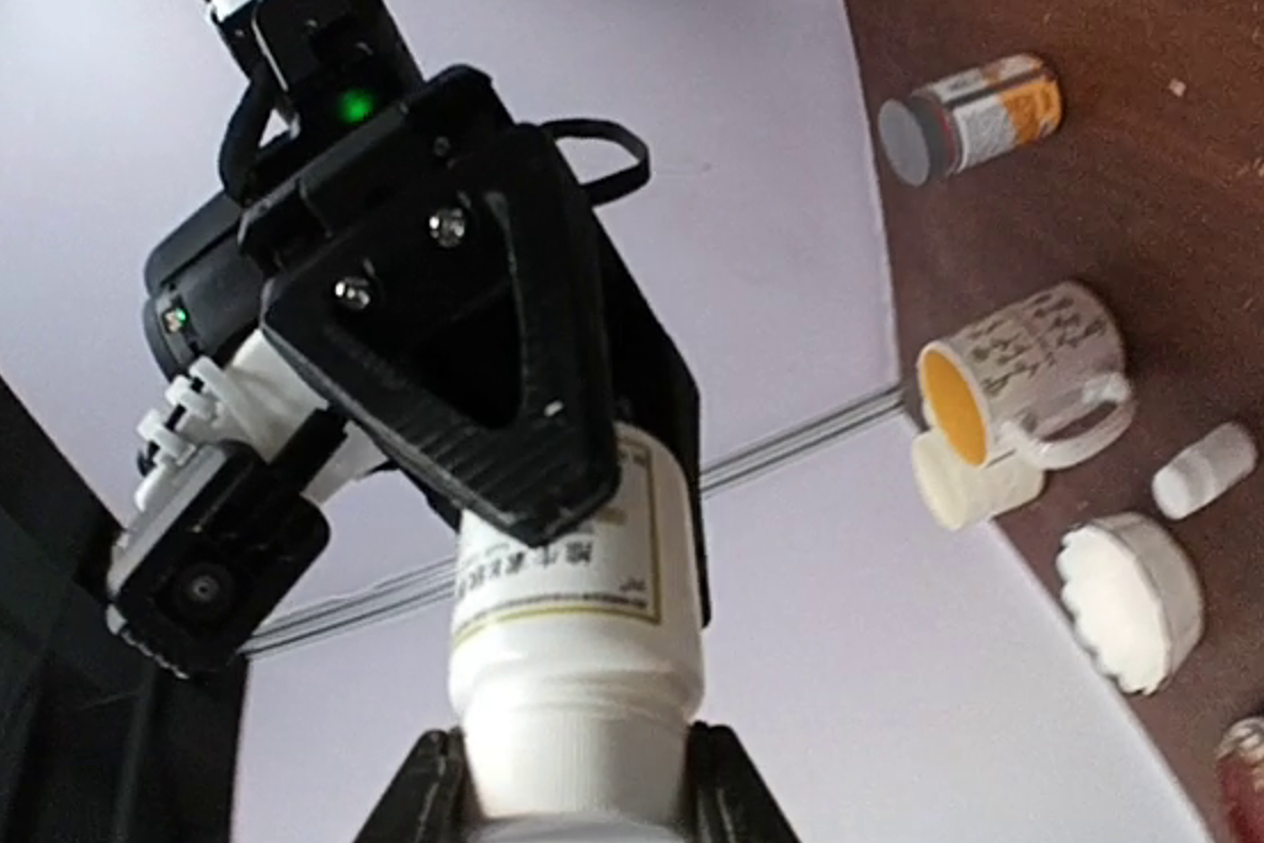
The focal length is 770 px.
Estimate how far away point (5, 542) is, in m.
2.003
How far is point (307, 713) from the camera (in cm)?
88.4
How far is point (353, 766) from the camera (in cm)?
80.2
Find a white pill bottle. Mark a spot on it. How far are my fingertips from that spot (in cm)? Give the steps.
Where the fingertips would meet: at (576, 767), depth ≈ 9.3 cm
White pill bottle: at (579, 631), depth ≈ 8.7 cm
Ahead = object depth - fingertip depth = 8.7 - 9.3 = -0.6 cm
Right of the fingertips ≈ 0.0 cm
Down from the fingertips ≈ -2.2 cm
Total distance = √(ahead² + right² + down²) = √((-0.6)² + 0.0² + (-2.2)²) = 2.3 cm
